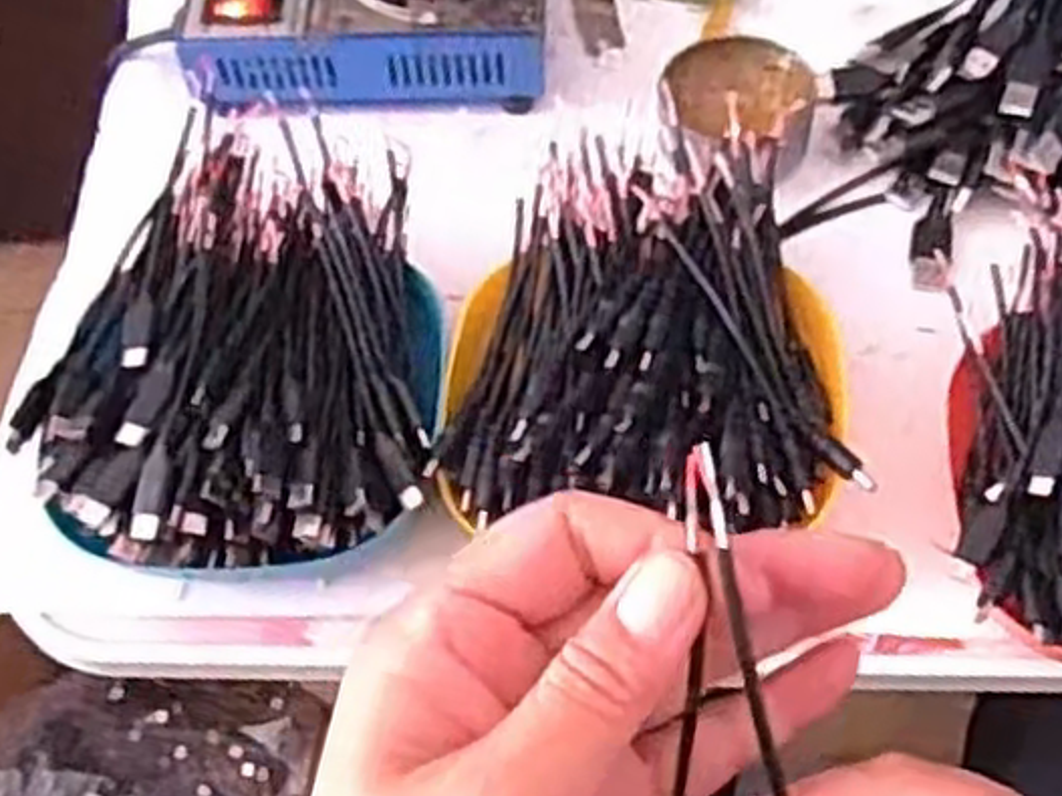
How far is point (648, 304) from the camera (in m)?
0.454
